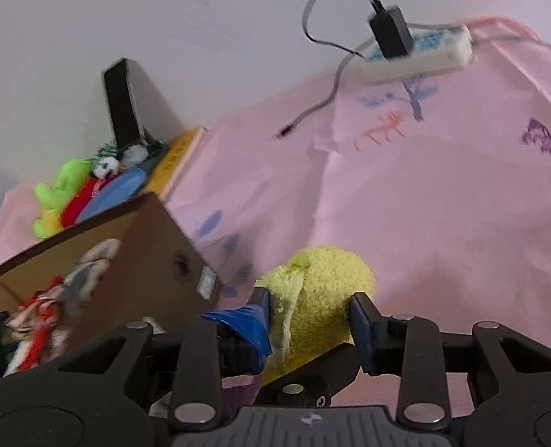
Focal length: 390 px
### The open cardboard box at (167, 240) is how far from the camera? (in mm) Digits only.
300

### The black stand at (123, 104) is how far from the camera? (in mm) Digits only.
659

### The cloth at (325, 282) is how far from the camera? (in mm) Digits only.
141

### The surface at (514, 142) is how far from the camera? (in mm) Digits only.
296

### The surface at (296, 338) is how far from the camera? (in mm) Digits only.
136

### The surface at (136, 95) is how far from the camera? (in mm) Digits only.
697

